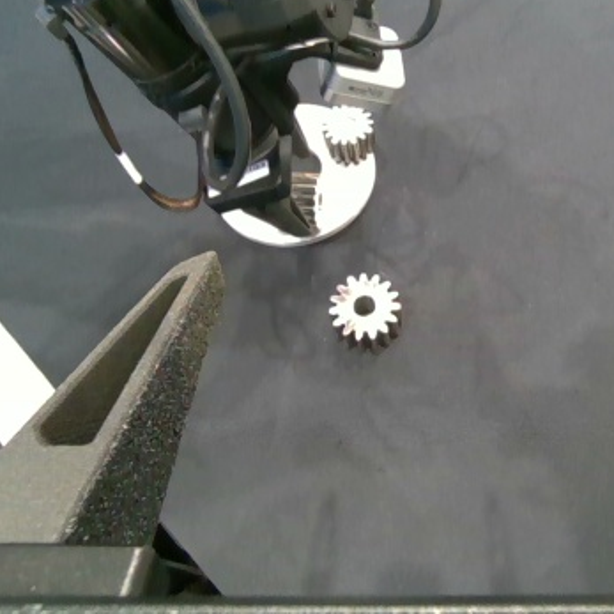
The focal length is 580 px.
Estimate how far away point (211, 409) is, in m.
0.411
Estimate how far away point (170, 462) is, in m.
0.094
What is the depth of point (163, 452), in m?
0.092
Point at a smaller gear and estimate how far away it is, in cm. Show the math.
Pixel: (368, 307)
Opposite edges: (365, 275), (365, 347)
Apparent size = 347 - 275 = 72 px
Physical size ≈ 5.4 cm
Depth = focal length × physical size / apparent size = 580 × 5.4 / 72 = 43.5 cm
